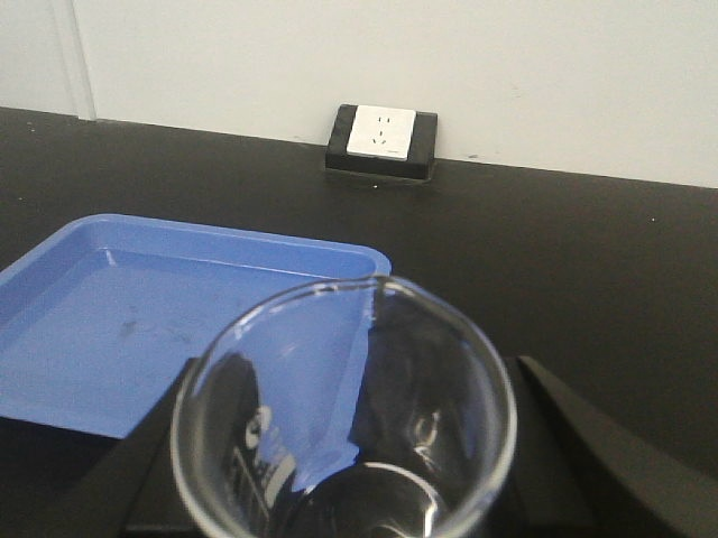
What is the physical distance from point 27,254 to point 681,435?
0.554m

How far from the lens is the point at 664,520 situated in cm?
6.4

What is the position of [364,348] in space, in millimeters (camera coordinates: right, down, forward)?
(2, 20, 117)

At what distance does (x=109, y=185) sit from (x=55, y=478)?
0.447m

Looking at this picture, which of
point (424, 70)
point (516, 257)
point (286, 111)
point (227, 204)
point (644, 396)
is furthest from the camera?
point (286, 111)

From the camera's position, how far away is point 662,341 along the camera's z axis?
1.587 ft

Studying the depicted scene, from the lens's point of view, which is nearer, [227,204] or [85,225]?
[85,225]

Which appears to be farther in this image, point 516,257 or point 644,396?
point 516,257

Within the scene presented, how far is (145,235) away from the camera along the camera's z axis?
1.856 ft

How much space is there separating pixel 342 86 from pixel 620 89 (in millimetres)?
382

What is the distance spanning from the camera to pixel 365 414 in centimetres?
12.4

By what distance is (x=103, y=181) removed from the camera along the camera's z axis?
2.366ft

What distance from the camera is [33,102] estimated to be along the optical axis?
0.957 meters

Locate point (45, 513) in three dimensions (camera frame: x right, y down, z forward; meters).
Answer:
(-0.039, 0.033, 0.070)

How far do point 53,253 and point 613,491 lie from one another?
0.553 meters

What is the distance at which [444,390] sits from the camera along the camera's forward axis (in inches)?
4.37

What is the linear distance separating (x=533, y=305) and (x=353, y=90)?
0.450 meters

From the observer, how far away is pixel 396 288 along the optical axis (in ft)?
0.384

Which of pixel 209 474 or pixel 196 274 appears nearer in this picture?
pixel 209 474

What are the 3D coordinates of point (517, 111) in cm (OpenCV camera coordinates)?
(22.9, -19.9, 78.5)

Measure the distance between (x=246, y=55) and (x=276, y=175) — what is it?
0.693ft

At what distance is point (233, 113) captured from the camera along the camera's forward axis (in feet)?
2.900

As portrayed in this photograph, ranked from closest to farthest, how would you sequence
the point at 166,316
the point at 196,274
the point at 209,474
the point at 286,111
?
1. the point at 209,474
2. the point at 166,316
3. the point at 196,274
4. the point at 286,111
